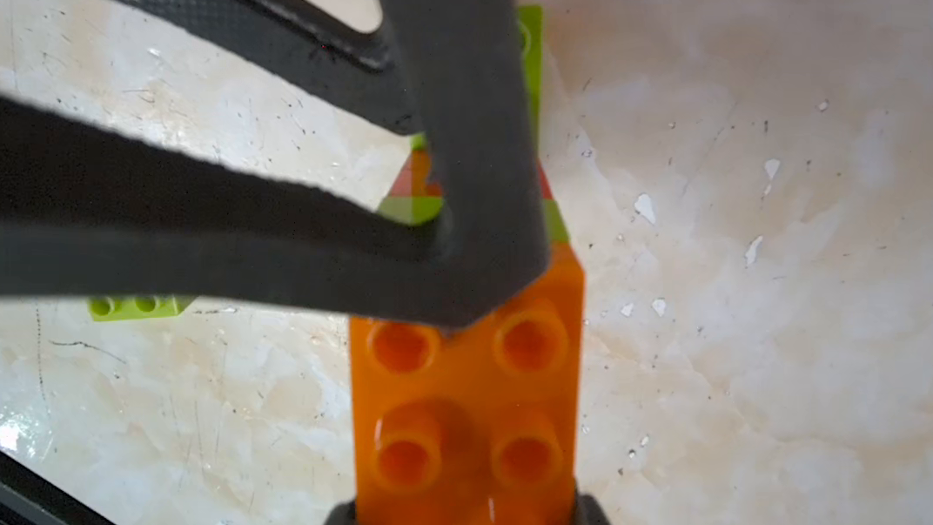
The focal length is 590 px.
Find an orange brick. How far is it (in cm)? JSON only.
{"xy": [462, 400], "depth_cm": 7.8}
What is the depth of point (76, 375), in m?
0.232
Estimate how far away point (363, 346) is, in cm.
7.8
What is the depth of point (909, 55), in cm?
18.8
